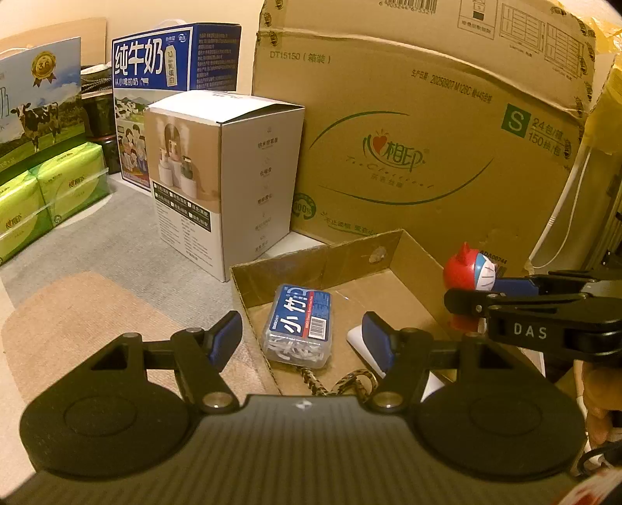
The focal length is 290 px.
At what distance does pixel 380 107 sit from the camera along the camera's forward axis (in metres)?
0.27

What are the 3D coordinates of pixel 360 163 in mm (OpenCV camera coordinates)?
(65, -94, 317)

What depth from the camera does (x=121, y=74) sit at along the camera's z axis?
0.34 m

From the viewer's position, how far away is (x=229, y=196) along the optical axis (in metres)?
0.26

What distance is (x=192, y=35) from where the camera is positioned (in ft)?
0.86

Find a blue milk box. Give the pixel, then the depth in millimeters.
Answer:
[175, 65], 293 millimeters

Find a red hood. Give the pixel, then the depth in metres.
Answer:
(464, 266), 0.192 metres

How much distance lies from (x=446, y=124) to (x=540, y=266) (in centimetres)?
71.5

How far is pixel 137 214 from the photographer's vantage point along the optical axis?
1.301 ft

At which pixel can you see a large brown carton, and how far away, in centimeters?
[427, 155], 27.6 centimeters

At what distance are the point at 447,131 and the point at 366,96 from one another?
0.303 feet

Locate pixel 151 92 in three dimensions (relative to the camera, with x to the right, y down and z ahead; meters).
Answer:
(-0.217, -0.220, 0.333)

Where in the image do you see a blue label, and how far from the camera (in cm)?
(301, 322), 23.5 cm

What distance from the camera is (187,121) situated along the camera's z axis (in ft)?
0.74

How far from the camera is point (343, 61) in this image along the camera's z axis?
10.34 inches

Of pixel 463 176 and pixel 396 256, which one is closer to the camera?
pixel 463 176

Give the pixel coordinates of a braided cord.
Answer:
(350, 379)

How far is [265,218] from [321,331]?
0.16 metres

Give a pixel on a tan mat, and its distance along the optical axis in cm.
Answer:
(78,310), 24.7 cm

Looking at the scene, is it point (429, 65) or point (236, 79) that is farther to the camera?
point (236, 79)

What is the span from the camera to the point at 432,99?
0.24 meters

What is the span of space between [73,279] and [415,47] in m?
0.47

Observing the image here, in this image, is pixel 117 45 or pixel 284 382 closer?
pixel 284 382
